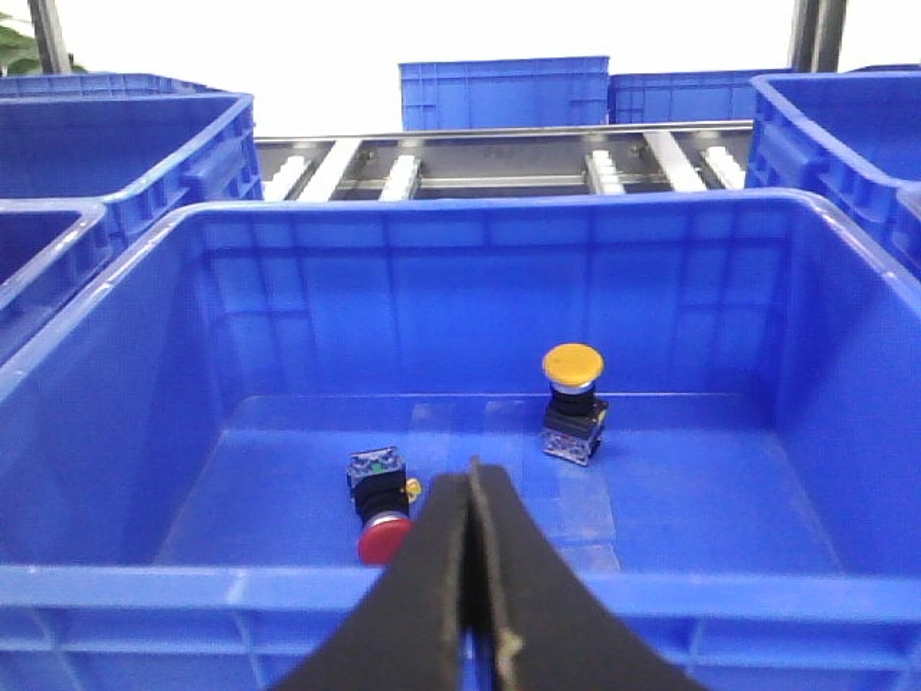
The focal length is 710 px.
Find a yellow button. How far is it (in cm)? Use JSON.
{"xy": [573, 363], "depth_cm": 45.3}
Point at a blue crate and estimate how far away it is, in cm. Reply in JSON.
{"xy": [146, 154], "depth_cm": 80.7}
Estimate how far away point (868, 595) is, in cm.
20.1
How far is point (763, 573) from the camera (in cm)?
40.0
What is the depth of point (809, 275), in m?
0.444
